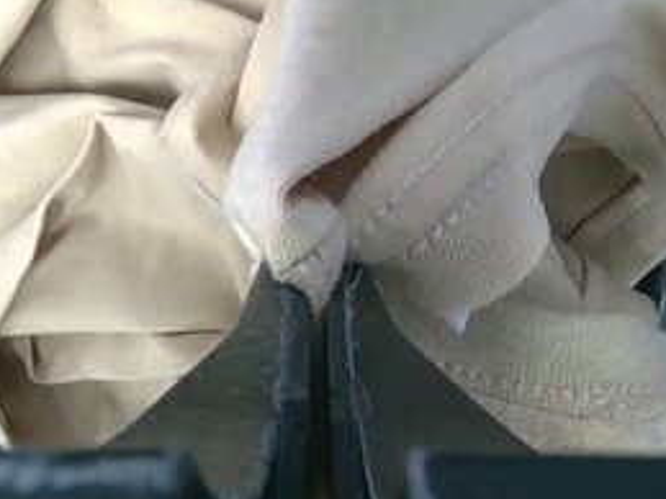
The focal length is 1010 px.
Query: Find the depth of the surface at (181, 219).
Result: 34.5 cm
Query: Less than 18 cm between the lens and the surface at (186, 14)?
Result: No
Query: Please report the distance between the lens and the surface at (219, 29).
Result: 31.6 cm
